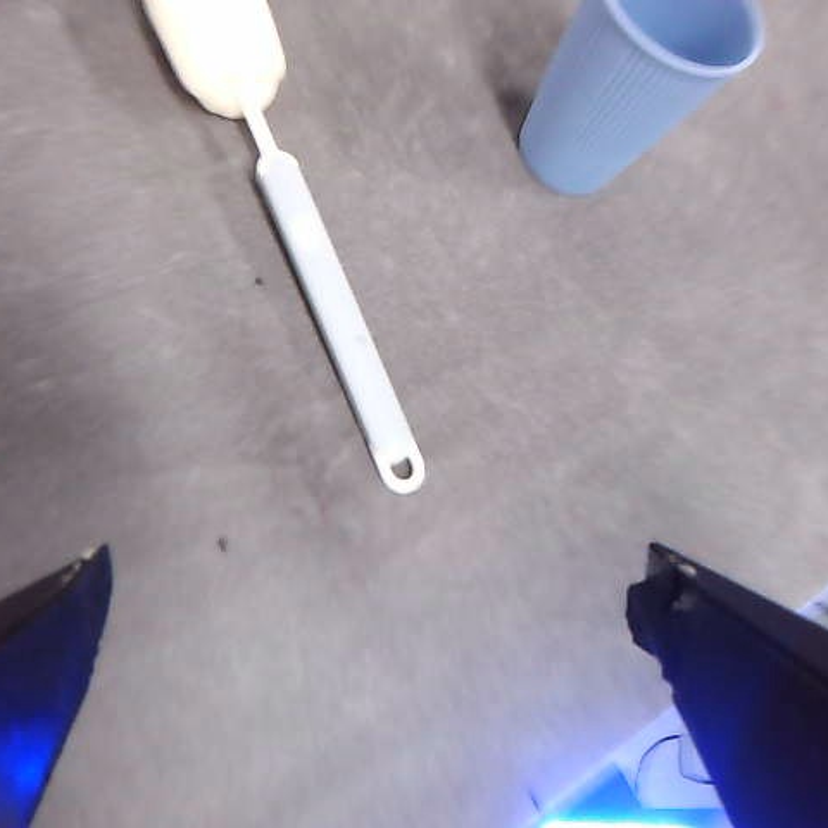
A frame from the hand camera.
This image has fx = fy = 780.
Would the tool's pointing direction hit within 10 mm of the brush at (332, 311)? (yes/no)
no
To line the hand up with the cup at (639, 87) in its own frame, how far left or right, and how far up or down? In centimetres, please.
It's 11 cm to the right and 9 cm up.
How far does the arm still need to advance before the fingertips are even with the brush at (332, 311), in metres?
0.22 m from the fingertips.
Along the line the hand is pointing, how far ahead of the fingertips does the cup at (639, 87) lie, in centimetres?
Close to 26 cm.
